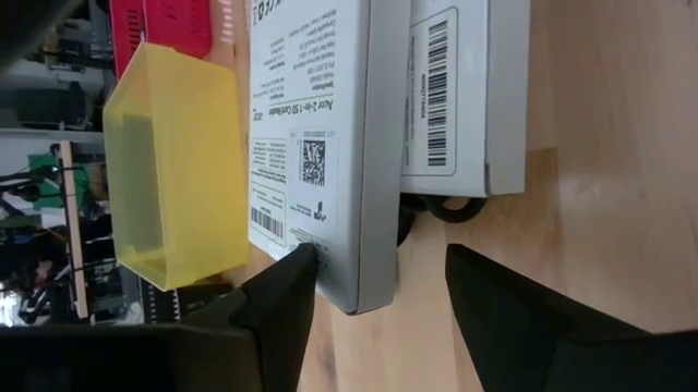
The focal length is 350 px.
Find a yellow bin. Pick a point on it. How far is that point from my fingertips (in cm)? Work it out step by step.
Where the fingertips would meet: pixel (384, 261), depth ~ 11.0 cm
Yellow bin: pixel (172, 135), depth ~ 26.2 cm
Forward = object depth - fingertip depth = 26.2 - 11.0 = 15.2 cm
Right of the fingertips ~ -14.4 cm
Down from the fingertips ~ -6.7 cm
Straight-line distance = sqrt(forward**2 + right**2 + down**2) = sqrt(15.2**2 + (-14.4)**2 + (-6.7)**2) = 22.0 cm
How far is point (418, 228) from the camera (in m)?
0.162
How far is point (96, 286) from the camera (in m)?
2.453
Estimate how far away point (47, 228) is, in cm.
232.5
